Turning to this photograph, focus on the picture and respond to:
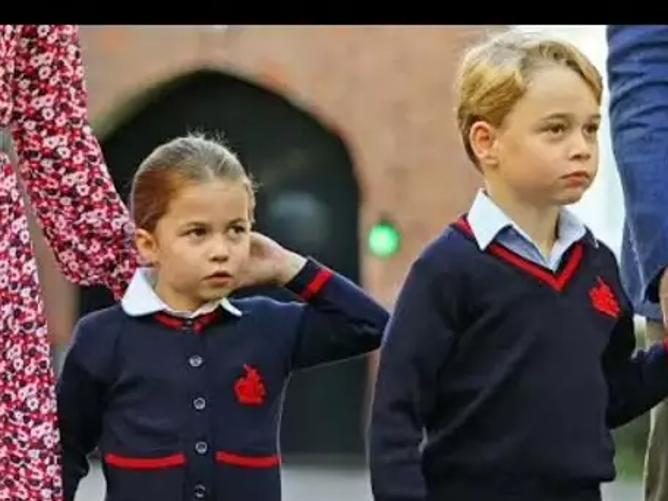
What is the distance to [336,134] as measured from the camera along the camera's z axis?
1008 inches

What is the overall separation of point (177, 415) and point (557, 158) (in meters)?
0.80

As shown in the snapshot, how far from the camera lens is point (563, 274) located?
690 centimetres

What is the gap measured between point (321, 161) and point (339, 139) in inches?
14.0

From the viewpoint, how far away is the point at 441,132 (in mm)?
25104

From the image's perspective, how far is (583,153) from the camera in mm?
6766

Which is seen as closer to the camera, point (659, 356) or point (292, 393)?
point (659, 356)

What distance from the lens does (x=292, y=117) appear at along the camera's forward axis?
26.2 metres

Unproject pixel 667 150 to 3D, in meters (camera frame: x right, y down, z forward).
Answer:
(0.55, -0.17, 7.10)

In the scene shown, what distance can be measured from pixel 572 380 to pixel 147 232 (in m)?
0.84

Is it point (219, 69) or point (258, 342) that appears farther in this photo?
point (219, 69)

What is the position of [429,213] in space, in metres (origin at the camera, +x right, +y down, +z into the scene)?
(0.57, -0.22, 25.18)

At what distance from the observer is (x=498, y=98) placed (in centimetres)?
685

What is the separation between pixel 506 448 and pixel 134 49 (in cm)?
1914

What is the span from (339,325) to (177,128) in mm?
18770

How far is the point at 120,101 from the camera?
84.7 feet

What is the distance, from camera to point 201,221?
7096 millimetres

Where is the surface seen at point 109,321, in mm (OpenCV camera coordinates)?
(-378, 120, 7199)

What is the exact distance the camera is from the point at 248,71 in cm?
2546

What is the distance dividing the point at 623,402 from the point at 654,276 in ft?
0.72

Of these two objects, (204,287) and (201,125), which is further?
(201,125)
